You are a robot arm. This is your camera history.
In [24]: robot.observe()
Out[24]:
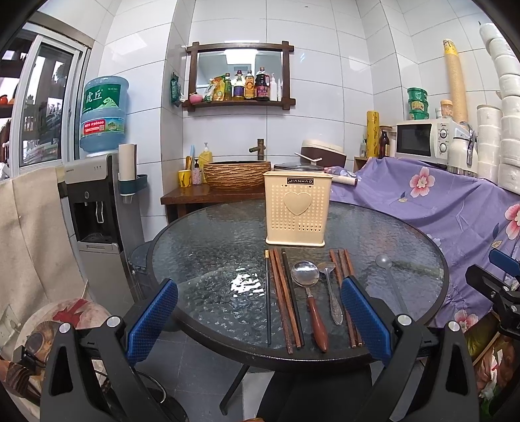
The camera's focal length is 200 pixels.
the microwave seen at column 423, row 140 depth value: 0.809 m.
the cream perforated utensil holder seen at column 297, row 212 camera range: 0.424 m.
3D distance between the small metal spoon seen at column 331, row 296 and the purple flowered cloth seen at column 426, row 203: 0.783 m.
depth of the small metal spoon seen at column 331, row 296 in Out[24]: 0.269 m.
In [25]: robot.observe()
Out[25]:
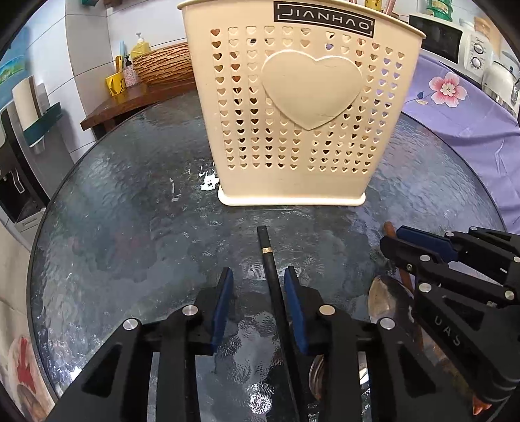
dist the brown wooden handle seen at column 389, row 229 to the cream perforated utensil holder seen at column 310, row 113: 0.115 m.
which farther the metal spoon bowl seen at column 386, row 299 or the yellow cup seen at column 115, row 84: The yellow cup.
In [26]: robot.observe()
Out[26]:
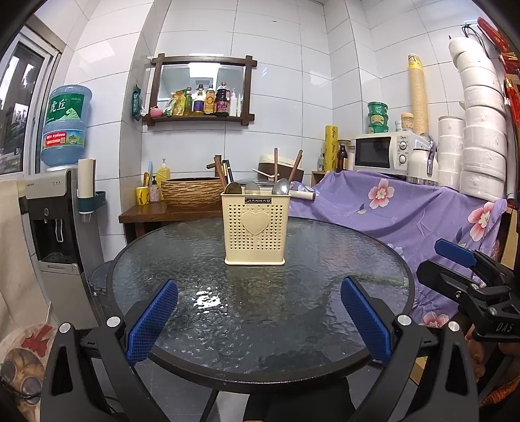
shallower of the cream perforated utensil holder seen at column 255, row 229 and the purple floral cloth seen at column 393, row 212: The cream perforated utensil holder.
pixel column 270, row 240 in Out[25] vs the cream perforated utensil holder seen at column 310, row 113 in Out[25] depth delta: 0.043 m.
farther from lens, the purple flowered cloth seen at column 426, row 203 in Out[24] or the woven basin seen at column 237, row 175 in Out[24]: The woven basin.
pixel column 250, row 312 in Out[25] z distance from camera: 0.116 m.
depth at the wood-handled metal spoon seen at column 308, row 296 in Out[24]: 0.269 m.
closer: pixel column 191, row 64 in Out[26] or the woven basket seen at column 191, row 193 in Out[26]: The woven basket seen at column 191, row 193 in Out[26].
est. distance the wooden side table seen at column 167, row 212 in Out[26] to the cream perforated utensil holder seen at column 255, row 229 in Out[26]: 0.666 m.
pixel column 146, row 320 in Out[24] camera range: 0.069 m.
